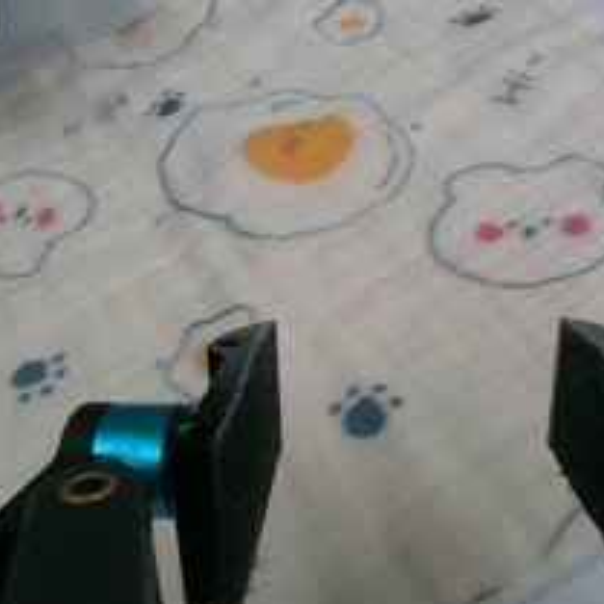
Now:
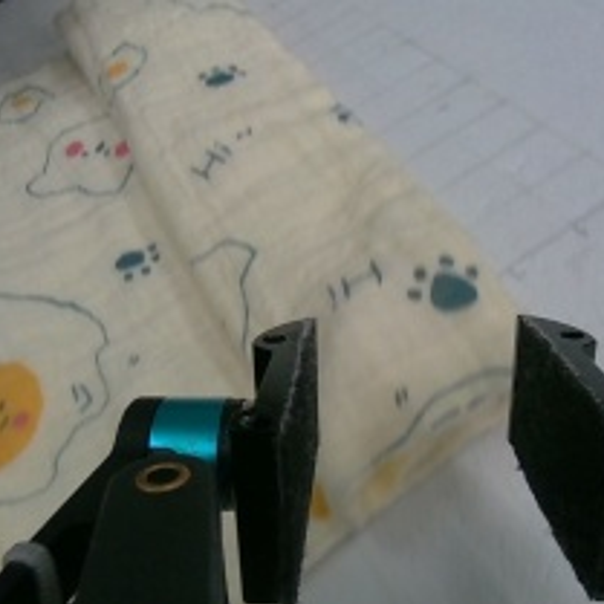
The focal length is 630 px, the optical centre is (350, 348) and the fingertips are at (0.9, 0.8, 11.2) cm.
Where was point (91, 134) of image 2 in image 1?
[13, 194]
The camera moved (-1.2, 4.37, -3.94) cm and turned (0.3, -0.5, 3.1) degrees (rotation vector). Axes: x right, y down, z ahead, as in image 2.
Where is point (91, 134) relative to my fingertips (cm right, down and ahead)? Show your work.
Same point in image 1: (13, 194)
Lens distortion: small
Corrected for the turn = (13, 194) rotated by (-0.3, 0.5, -3.1) degrees = (13, 216)
Parallax in y = 216 - 134 = 82 px
Pixels from centre = 216 - 348 = -132 px
Depth = (focal length · move down - pixels from centre · move ahead) / parallax = (630 · 4.37 - (-132) · (-3.94)) / 82 = (2753.1 - 520.08) / 82 = 2233.02 / 82 = 27.2 cm
Right of the camera = (x - centre x) · depth / focal length = (91 - 350) · 27.2 / 630 = -11.2 cm
Down from the camera = (y - centre y) · depth / focal length = (134 - 348) · 27.2 / 630 = -9.2 cm
From the fingertips = (right, down, depth) - fingertips = (-11.2, -9.2, 27.2) - (0.9, 0.8, 11.2) = (-12.1, -10.0, 16.0) cm
Would closing now pinch that exact spot? no
